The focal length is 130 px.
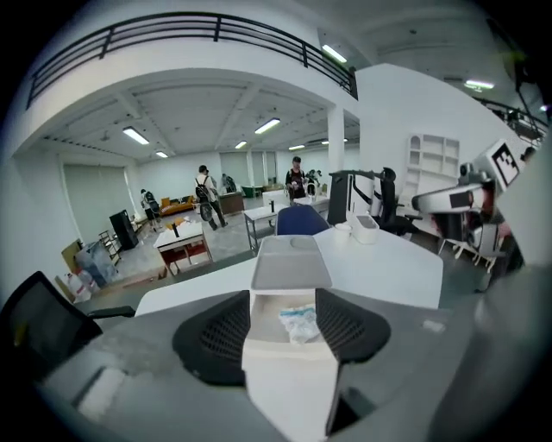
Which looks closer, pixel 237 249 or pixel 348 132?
pixel 237 249

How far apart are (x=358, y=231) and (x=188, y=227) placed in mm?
1837

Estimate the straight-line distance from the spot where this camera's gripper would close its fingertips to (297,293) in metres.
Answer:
0.192

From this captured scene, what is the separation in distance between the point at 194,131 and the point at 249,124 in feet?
5.235

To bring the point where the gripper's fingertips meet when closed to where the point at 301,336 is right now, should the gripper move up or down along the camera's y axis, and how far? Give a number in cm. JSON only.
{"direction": "down", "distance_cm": 17.7}

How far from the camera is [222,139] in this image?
363.0cm

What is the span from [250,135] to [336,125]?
11.083 ft

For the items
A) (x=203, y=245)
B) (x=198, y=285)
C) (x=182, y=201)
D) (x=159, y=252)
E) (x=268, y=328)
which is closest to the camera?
(x=268, y=328)

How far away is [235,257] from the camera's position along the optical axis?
1.993 meters

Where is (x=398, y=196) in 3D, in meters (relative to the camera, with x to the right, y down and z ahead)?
(2.230, -0.548, 1.912)

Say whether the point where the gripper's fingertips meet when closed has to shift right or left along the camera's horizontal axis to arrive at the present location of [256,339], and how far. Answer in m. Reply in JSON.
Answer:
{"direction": "left", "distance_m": 0.059}

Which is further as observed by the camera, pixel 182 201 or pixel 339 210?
pixel 182 201

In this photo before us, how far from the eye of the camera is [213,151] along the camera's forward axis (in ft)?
16.011

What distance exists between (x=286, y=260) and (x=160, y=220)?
5909mm

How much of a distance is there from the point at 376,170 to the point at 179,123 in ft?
15.194

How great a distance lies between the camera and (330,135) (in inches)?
83.06

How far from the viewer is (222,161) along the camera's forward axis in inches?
199.80

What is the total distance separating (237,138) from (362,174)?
4563 millimetres

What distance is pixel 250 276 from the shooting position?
0.418m

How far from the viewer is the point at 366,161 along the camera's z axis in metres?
2.526

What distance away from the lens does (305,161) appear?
5.585 m

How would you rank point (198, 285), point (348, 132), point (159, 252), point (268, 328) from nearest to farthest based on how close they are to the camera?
point (268, 328)
point (198, 285)
point (159, 252)
point (348, 132)

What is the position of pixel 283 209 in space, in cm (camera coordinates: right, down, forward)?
(2.1, -11.0, 88.3)

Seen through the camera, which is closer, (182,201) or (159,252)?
(159,252)

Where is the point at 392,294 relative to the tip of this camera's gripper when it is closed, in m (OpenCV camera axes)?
(0.330, 0.155, 0.179)

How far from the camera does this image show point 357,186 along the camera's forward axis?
1760 millimetres

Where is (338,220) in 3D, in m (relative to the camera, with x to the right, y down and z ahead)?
(0.993, -0.083, 2.106)
